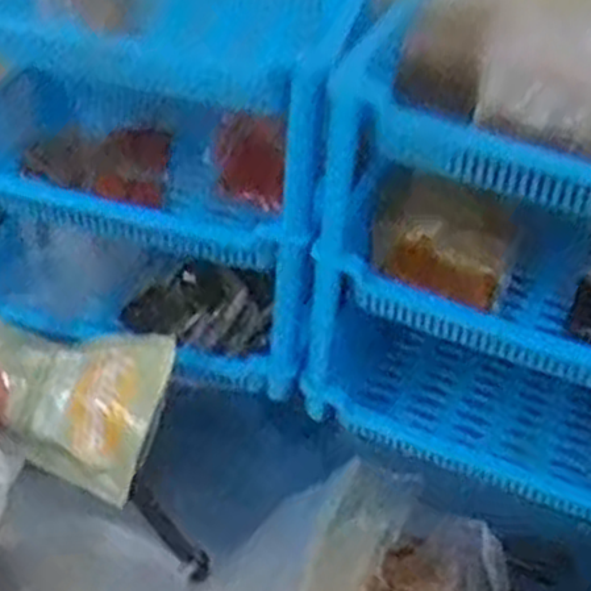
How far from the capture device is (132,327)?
90.9 centimetres

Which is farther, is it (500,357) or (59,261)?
(59,261)

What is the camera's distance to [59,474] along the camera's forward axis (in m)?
0.781

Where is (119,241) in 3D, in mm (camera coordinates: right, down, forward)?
(-155, -48, 886)

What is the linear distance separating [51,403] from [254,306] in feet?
0.634

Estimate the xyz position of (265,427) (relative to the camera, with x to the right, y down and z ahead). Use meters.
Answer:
(-0.026, 0.111, 0.857)

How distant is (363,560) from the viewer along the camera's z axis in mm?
584

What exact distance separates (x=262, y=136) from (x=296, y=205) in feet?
0.385

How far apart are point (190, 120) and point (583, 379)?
383mm

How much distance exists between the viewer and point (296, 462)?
2.806 feet

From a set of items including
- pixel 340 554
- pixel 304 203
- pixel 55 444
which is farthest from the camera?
pixel 55 444

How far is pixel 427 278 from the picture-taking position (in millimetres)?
787

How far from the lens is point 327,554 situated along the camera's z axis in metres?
0.601

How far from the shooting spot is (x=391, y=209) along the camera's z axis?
30.48 inches

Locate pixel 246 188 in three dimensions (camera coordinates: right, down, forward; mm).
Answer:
(-41, -89, 840)

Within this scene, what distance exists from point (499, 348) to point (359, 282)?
0.356ft

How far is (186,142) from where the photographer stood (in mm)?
857

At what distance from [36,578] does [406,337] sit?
313mm

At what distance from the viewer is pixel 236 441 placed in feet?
2.856

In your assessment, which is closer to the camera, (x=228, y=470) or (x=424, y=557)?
(x=424, y=557)

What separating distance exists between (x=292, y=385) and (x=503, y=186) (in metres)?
0.265

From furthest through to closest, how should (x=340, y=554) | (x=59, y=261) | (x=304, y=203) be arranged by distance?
(x=59, y=261)
(x=304, y=203)
(x=340, y=554)
